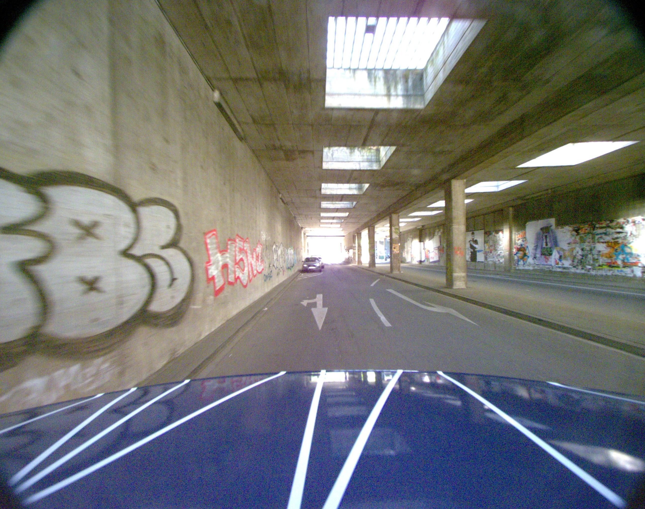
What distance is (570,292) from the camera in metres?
8.88

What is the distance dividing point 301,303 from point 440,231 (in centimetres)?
2245

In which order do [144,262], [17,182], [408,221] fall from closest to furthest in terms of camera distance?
[17,182]
[144,262]
[408,221]

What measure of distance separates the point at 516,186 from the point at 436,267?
13.3 m

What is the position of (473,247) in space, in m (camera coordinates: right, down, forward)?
(13.03, -0.80, 19.71)

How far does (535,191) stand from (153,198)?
17375 mm

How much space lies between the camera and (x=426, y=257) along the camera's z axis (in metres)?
28.5

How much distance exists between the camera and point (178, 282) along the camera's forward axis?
3433 mm

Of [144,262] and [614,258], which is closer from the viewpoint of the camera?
[144,262]

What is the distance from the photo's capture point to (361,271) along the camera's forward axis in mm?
20560

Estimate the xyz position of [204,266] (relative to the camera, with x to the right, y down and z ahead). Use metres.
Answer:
(-2.24, 0.18, 4.26)

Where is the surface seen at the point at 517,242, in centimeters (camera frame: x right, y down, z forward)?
(1309, -95, 1530)

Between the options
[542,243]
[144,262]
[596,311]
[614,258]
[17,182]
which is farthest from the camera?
[542,243]

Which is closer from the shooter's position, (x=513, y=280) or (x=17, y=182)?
(x=17, y=182)

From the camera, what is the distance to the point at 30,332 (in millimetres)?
1692

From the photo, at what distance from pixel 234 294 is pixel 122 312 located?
3.28m

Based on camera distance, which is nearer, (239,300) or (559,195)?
(239,300)

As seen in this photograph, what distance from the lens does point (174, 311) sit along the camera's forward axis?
335 cm

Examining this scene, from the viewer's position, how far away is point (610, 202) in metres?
10.3

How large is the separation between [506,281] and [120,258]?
16.2 metres

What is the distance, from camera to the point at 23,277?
65.6 inches

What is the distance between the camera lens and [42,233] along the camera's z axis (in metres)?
1.77

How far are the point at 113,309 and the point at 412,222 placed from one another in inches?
1016
